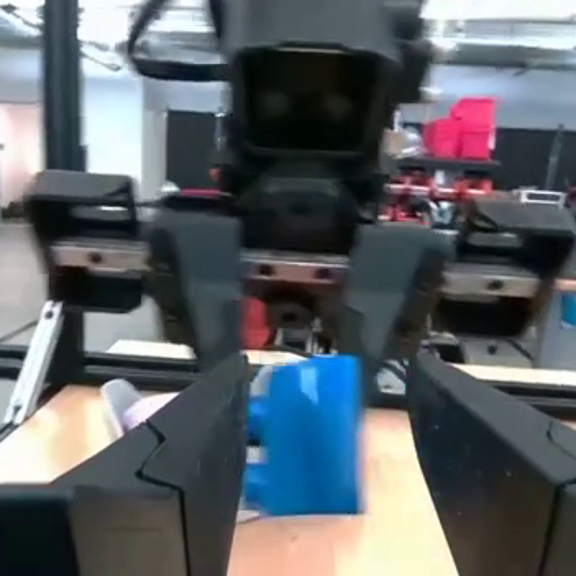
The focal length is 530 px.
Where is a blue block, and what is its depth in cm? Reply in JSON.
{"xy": [307, 414], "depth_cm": 11.1}
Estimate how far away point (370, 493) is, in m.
0.47
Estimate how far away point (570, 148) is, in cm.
440.5
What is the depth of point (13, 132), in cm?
490.3
